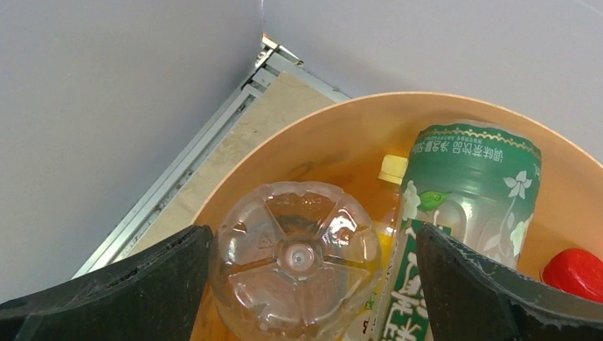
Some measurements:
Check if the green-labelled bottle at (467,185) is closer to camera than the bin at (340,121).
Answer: Yes
